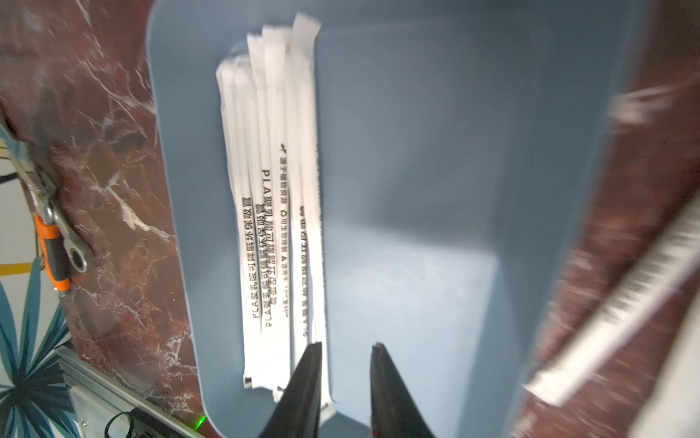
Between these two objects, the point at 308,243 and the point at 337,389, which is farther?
the point at 337,389

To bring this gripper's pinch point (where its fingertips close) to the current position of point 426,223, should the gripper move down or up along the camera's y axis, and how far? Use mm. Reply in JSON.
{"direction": "up", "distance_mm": 47}

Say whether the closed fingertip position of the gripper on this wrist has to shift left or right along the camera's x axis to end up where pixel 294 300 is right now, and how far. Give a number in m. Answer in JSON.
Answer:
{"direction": "left", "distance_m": 0.036}

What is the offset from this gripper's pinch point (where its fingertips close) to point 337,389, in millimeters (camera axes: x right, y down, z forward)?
(-5, 74, 93)

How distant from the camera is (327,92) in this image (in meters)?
0.138

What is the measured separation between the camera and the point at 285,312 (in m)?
0.183

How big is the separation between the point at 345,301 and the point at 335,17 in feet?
0.502

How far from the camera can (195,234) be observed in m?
0.176

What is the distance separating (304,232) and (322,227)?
1.2 centimetres

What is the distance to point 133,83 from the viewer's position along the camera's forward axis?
20.3 centimetres

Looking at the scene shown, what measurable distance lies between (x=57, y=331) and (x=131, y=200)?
0.371 meters

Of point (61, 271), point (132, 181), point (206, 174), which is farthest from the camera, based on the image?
point (61, 271)

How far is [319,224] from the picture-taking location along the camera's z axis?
6.18 inches

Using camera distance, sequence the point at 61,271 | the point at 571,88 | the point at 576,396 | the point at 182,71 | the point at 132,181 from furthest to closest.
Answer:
1. the point at 61,271
2. the point at 132,181
3. the point at 182,71
4. the point at 576,396
5. the point at 571,88

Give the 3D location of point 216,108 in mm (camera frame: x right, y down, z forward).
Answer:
(-88, -69, 169)

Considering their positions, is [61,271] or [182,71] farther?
[61,271]

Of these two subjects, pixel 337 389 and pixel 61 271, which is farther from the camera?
pixel 61 271

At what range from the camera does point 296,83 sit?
138 millimetres

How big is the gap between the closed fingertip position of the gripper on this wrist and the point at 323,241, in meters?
0.077

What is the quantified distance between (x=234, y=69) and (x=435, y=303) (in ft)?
0.588

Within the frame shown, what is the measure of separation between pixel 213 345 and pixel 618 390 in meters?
0.249

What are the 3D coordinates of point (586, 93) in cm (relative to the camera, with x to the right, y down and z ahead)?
(9.9, -4.7, 10.0)

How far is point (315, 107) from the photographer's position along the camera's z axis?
5.55 inches

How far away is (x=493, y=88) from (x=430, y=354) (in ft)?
0.462

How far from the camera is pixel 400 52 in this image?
12.0cm

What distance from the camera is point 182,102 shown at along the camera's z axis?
154 millimetres

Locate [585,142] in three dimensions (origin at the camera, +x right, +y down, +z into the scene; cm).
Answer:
(10.2, -2.9, 10.4)
